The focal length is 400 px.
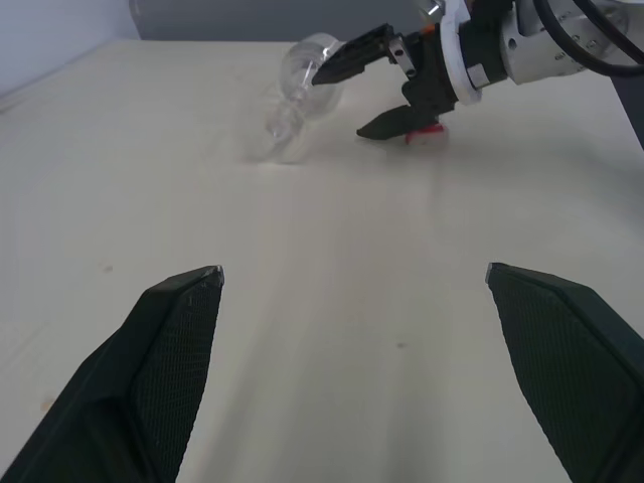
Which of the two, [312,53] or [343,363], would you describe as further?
[312,53]

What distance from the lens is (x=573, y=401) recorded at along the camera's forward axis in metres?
0.070

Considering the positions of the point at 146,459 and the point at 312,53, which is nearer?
the point at 146,459

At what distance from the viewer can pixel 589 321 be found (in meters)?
0.068

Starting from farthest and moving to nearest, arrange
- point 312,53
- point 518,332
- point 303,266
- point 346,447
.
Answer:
point 312,53 → point 303,266 → point 346,447 → point 518,332

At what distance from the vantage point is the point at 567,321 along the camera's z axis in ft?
0.234

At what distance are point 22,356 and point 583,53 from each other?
37.5 centimetres

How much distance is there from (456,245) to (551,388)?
0.203 m

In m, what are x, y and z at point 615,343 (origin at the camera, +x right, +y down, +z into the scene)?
(0.047, 0.016, 0.063)

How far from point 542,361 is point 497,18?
0.259 metres

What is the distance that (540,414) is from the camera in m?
0.079

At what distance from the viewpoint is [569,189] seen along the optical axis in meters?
0.302

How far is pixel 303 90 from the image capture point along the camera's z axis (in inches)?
14.50

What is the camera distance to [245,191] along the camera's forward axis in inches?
13.07

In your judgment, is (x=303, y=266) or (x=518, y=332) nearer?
(x=518, y=332)

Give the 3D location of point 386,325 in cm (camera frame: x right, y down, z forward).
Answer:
(3.7, 4.7, 22.9)

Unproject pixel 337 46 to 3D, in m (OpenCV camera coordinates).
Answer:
(0.014, -0.191, 0.382)

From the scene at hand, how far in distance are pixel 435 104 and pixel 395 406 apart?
0.741ft

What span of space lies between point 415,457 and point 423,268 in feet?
0.381

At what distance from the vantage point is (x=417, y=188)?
318 mm

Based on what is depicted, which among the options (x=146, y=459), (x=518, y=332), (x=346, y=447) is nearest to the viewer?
(x=146, y=459)

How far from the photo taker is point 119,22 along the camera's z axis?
28.36 inches

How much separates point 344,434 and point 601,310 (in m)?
0.145
